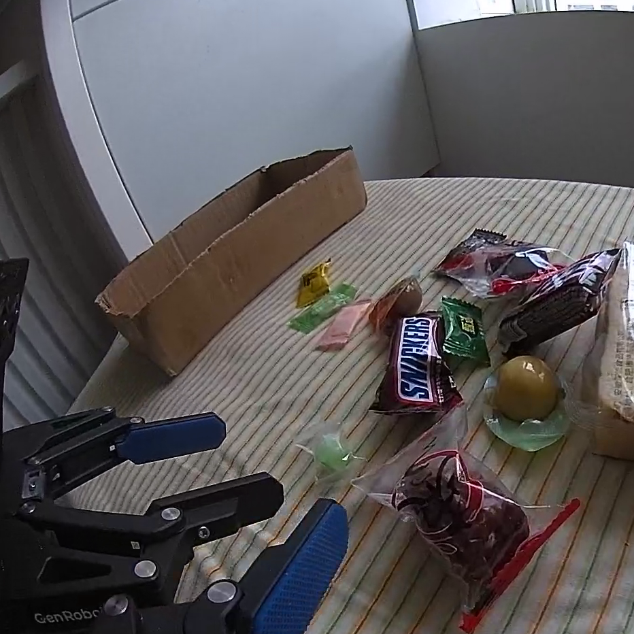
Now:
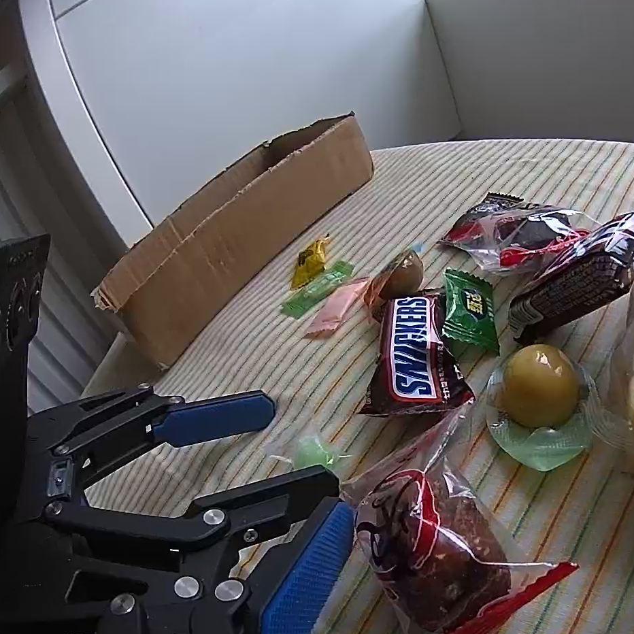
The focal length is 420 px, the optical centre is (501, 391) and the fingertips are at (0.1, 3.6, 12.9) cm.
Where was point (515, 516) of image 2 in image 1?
[509, 489]
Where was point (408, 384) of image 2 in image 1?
[410, 389]
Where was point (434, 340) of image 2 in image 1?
[434, 354]
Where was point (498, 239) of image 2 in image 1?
[489, 270]
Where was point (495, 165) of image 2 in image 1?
[480, 202]
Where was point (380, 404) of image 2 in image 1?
[387, 405]
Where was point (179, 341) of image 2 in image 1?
[189, 349]
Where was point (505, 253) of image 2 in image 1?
[496, 283]
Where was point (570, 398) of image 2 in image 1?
[551, 398]
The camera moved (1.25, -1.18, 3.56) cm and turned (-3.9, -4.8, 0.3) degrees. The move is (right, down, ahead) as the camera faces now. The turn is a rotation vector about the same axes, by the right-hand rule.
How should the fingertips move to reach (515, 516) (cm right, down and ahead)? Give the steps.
Match in image 1: (509, 489)
Lens distortion: small
Corrected for the turn = (509, 489) rotated by (3.9, 4.8, -0.3) degrees = (544, 460)
Shift in y = 460 - 516 = -56 px
Pixels from centre = 460 - 391 = 69 px
Depth = (focal length * move down - pixels from centre * move ahead) / shift = (420 * (-1.18) - 69 * 3.56) / (-56) = (-495.6 - 245.64) / (-56) = -741.24 / (-56) = 13.2 cm
Right of the camera ~ 0.4 cm
Down from the camera ~ 4.1 cm
Offset = (right, down, depth) - fingertips = (0.4, 4.1, 13.2) - (0.1, 3.6, 12.9) = (0.3, 0.5, 0.3) cm
Would the fingertips close on that exact spot? yes
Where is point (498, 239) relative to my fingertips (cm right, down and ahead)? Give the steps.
Match in image 1: (489, 270)
Lens distortion: small
Corrected for the turn = (489, 270) rotated by (3.9, 4.8, -0.3) degrees = (524, 238)
Shift in x = 524 - 498 = 26 px
Pixels from centre = 524 - 501 = 23 px
Depth = (focal length * move right - pixels from centre * move ahead) / shift = (420 * 1.25 - 23 * 3.56) / 26 = (525 - 81.88) / 26 = 443.12 / 26 = 17.0 cm
Right of the camera ~ -0.2 cm
Down from the camera ~ -6.4 cm
Offset = (right, down, depth) - fingertips = (-0.2, -6.4, 17.0) - (0.1, 3.6, 12.9) = (-0.3, -10.0, 4.1) cm
Would the fingertips close on that exact spot? no
